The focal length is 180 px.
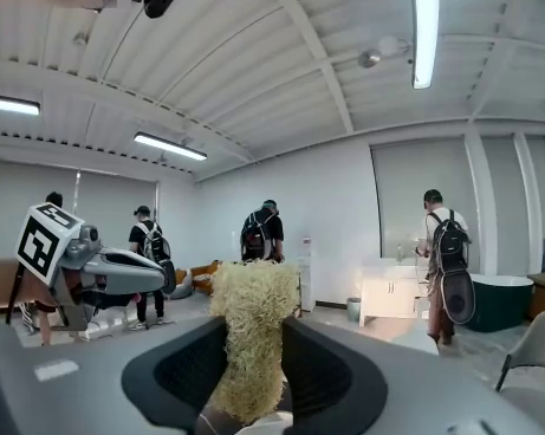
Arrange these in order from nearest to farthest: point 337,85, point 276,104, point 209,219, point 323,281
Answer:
point 337,85, point 276,104, point 323,281, point 209,219

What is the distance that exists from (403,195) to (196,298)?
381.4 cm

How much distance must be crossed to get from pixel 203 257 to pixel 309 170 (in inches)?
120.51

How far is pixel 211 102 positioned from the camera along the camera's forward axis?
1.911 meters

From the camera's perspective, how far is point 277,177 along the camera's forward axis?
3.192 metres

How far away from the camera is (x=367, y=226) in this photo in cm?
243.6

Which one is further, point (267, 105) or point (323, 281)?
point (323, 281)

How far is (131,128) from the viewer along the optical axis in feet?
6.744

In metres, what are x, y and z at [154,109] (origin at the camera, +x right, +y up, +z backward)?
(-1.402, 1.345, -1.732)

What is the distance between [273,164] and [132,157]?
2.837 m

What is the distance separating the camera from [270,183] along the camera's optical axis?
3.258 metres

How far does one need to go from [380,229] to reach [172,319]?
3222 millimetres

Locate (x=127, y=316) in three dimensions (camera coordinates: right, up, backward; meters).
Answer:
(-2.142, -1.450, -1.923)

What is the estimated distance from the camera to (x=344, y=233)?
257.4cm

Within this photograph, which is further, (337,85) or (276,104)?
(276,104)

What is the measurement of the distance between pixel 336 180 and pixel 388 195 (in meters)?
0.798

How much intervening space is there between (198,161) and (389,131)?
3587 millimetres

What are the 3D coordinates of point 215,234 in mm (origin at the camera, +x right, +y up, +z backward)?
(-1274, -380, -3861)

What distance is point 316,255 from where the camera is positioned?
9.019 feet

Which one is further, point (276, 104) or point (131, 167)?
point (131, 167)

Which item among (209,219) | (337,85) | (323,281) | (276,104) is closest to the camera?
(337,85)

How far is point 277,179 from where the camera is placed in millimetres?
3190

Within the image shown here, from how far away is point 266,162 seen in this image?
131.22 inches
